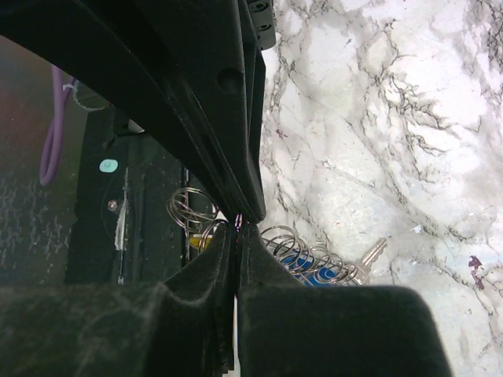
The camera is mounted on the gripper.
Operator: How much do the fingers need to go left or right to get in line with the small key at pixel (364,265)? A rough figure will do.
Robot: Roughly 4 in right.
